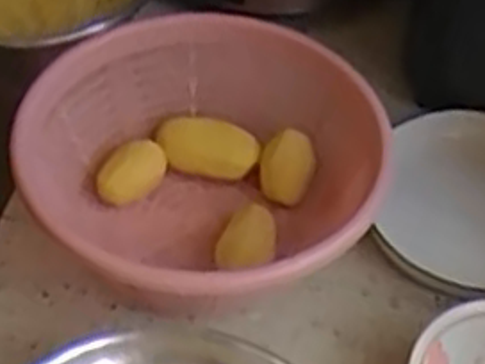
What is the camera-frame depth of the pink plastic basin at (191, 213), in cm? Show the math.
Edge pixels: (9, 151), (390, 151)
True span across the line of sight ≈ 30.7 cm
Span in the image = 390 - 9 = 381 px
Focal length ≈ 1030 px
Distance from the camera = focal length * true span / span in the image = 1030 * 30.7 / 381 = 83.0 cm
